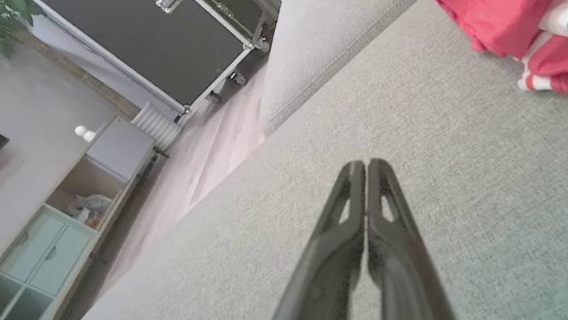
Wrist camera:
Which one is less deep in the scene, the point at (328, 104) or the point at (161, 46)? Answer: point at (328, 104)
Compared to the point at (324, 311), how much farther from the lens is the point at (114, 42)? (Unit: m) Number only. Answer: 2.68
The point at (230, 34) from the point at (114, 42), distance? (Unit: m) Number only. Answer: 0.74
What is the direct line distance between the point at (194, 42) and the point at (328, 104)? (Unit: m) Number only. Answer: 2.51
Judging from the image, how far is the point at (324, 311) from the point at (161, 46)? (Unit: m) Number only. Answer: 2.89
